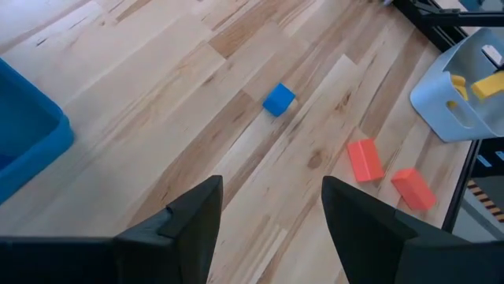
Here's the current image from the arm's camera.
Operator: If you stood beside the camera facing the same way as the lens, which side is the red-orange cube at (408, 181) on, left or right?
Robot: right
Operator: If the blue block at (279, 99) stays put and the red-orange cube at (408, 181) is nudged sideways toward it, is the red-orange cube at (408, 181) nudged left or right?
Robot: left
